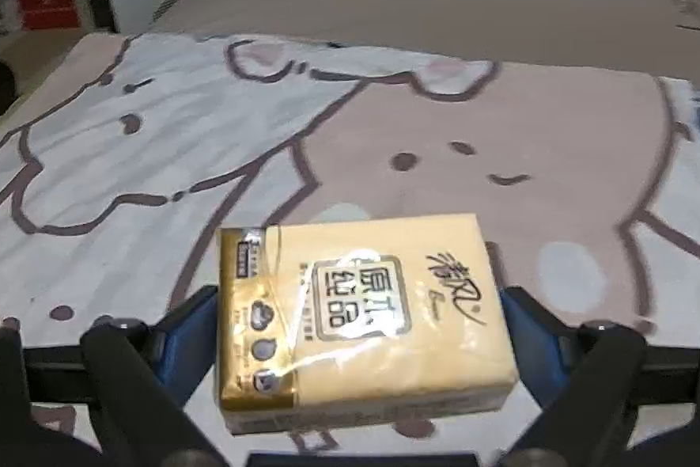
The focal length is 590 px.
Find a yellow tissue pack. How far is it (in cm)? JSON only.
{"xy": [370, 321], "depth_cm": 11.9}
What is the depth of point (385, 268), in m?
0.129
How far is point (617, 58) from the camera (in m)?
0.634
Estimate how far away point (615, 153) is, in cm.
45.7
